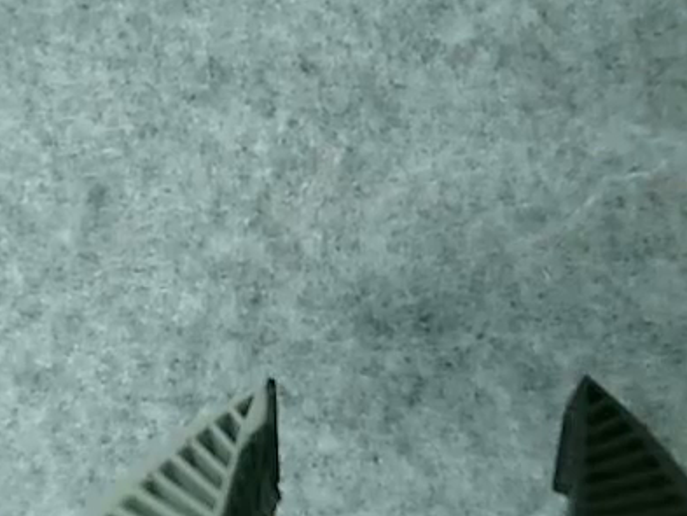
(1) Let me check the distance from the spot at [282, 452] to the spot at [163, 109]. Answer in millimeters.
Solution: About 73 mm, straight-line.
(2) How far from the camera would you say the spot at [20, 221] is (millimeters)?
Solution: Maybe 161 mm.
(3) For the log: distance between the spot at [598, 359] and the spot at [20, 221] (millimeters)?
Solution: roughly 121 mm
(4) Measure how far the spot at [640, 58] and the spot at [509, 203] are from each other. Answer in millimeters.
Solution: Looks like 40 mm.
